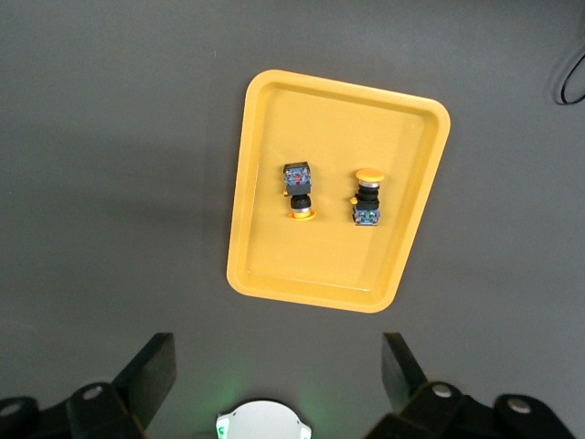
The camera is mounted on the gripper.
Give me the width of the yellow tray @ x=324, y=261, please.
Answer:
0.263 m
